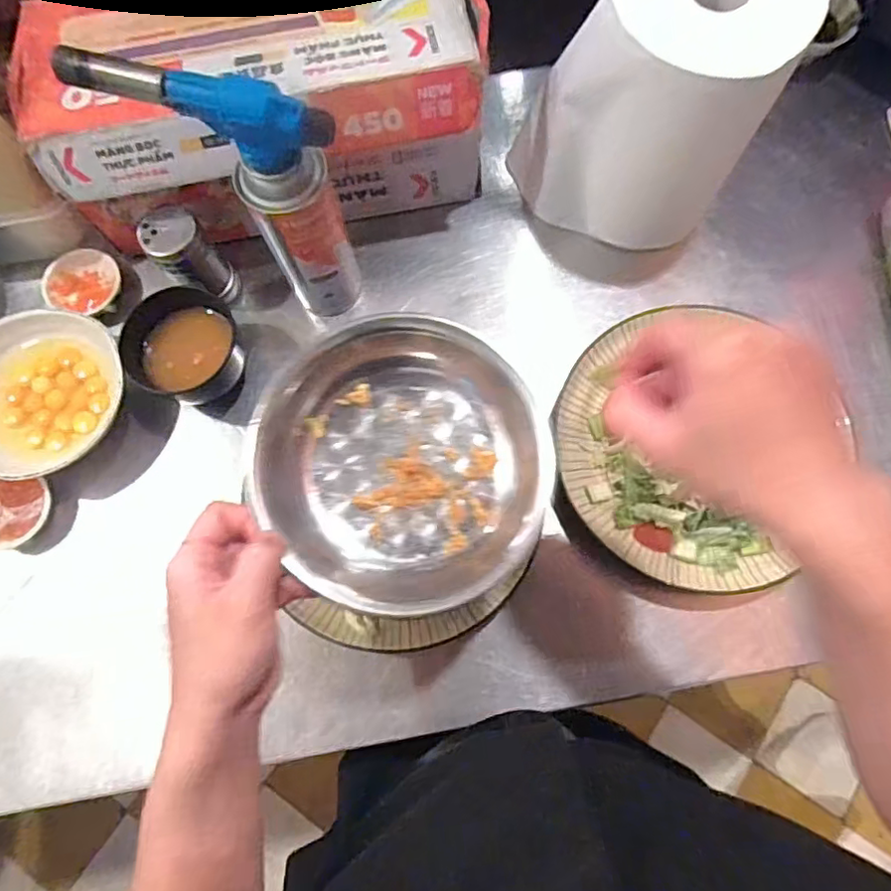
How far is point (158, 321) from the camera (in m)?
0.504
